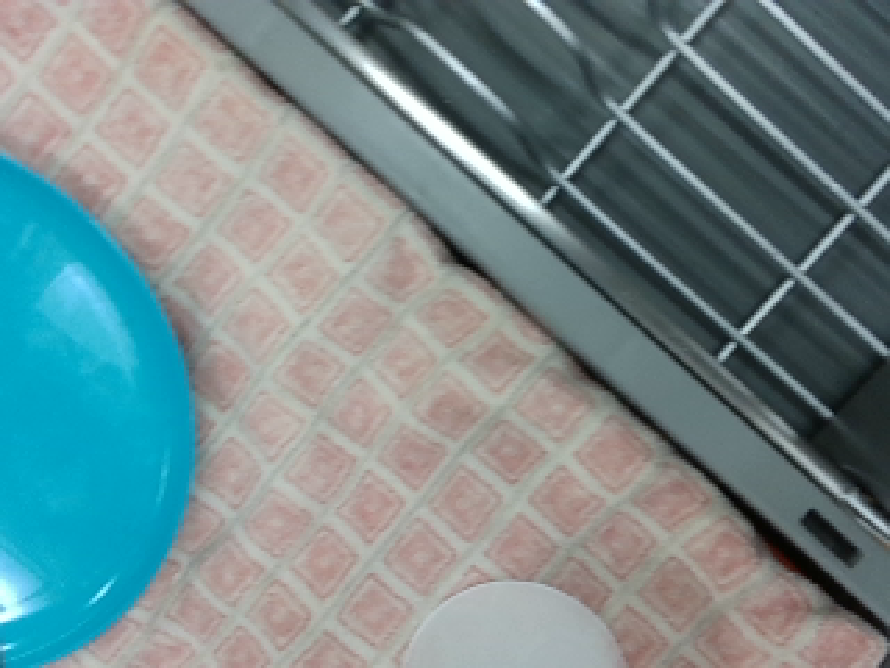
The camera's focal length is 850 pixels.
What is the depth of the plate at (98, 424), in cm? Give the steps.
Real size ≈ 12.9 cm
Edges: (97, 226), (97, 635)
Apparent size = 635 − 226 = 409 px
Depth = focal length × real size ÷ apparent size = 850 × 12.9 ÷ 409 = 26.8 cm
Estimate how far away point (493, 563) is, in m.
0.27
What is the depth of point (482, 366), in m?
0.26
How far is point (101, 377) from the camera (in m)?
0.26
